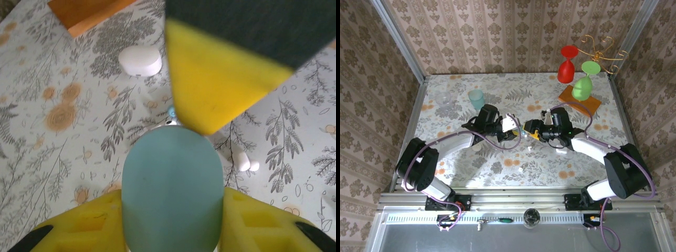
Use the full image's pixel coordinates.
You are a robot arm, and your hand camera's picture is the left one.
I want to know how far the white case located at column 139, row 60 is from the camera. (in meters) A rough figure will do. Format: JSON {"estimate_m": 0.27}
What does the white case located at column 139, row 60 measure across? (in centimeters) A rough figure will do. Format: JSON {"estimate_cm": 6}
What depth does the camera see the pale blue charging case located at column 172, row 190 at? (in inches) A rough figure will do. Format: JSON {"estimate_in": 3}
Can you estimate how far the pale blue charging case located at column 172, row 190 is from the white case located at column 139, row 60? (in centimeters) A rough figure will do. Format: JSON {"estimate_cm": 23}
